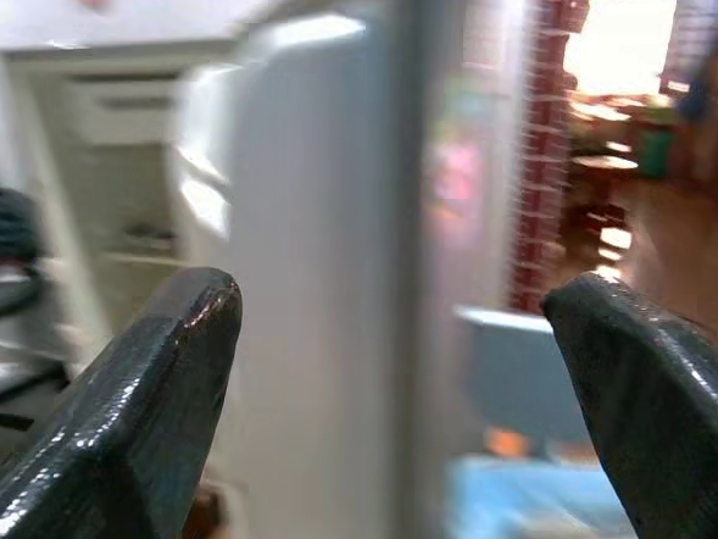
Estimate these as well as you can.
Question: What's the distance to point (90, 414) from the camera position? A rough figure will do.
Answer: ~6 cm

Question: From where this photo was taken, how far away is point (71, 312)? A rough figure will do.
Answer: ~89 cm

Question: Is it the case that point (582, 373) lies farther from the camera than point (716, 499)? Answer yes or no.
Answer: Yes

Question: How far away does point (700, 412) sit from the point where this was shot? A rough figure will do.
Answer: ~6 cm

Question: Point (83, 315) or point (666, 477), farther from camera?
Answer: Point (83, 315)

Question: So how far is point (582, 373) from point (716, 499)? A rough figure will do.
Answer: ~3 cm

